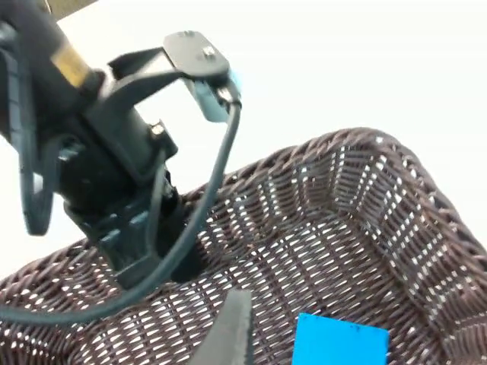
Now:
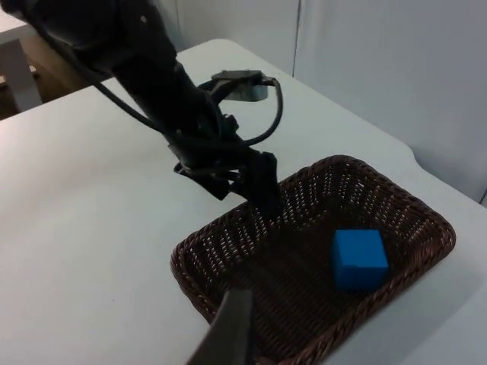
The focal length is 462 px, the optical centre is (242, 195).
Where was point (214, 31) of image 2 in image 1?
out of view
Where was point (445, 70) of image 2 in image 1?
out of view
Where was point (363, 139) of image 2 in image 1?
out of view
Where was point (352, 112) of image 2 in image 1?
out of view
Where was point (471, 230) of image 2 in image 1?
out of view
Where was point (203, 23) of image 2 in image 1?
out of view
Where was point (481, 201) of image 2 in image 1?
out of view
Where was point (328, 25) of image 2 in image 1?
out of view
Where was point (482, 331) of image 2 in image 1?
out of view
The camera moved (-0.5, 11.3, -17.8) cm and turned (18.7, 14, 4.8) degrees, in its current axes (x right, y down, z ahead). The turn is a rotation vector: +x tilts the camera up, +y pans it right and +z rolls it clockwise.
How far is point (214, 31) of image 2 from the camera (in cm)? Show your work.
Match in image 1: out of view, so can't triangulate
Depth: about 101.1 cm
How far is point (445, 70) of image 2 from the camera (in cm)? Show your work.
Match in image 1: out of view, so can't triangulate
Depth: about 63.1 cm
